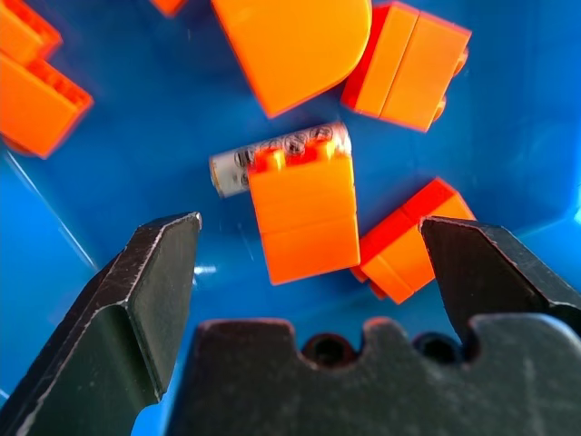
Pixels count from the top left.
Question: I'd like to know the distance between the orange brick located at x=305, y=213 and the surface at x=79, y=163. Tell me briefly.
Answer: I'd say 8.1 centimeters.

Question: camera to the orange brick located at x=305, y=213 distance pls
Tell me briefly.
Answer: Roughly 11.3 centimeters.

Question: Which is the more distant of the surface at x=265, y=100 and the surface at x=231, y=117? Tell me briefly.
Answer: The surface at x=231, y=117 is deeper.

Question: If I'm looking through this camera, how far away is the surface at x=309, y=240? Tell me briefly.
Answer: Estimated at 11.8 centimeters.

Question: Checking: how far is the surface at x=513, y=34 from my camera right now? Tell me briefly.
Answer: Depth: 12.3 centimeters.

